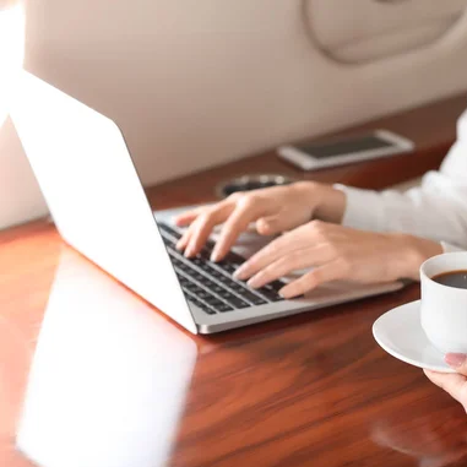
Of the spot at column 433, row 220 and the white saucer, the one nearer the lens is the white saucer.
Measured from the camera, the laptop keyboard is 1.5 metres away.
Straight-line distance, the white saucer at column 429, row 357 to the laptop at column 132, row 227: 0.3 metres.
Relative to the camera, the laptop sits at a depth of 1.4 metres.
